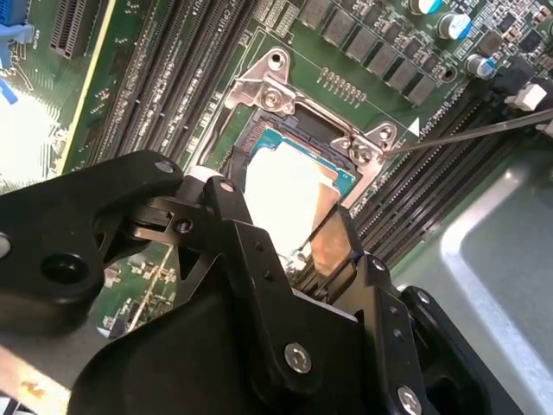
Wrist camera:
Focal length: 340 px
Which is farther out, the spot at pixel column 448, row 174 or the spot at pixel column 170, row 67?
spot at pixel column 448, row 174
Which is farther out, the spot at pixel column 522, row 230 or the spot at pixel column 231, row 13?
spot at pixel column 522, row 230
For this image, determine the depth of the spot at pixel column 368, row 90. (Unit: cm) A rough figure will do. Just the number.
14
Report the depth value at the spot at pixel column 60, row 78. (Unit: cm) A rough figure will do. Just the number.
13
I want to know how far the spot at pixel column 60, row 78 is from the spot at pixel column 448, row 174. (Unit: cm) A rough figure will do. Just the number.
17
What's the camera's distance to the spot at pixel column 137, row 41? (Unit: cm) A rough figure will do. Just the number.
12
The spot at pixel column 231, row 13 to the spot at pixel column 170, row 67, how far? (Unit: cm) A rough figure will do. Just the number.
3
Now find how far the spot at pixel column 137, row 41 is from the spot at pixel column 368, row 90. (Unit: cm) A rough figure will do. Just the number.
9
